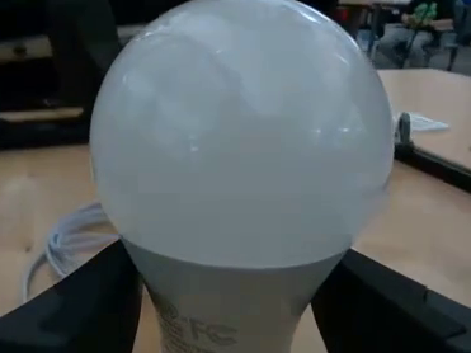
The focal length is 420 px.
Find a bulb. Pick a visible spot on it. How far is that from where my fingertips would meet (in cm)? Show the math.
Where the fingertips would meet: pixel (220, 249), depth ≈ 10.9 cm
Bulb: pixel (243, 140), depth ≈ 6.4 cm
Forward = object depth - fingertip depth = 6.4 - 10.9 = -4.5 cm
Right of the fingertips ≈ -0.1 cm
Down from the fingertips ≈ -2.4 cm
Total distance = sqrt(forward^2 + right^2 + down^2) = sqrt((-4.5)^2 + (-0.1)^2 + (-2.4)^2) = 5.1 cm
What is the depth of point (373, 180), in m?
0.071
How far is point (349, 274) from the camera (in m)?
0.082
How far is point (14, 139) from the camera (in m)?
0.530
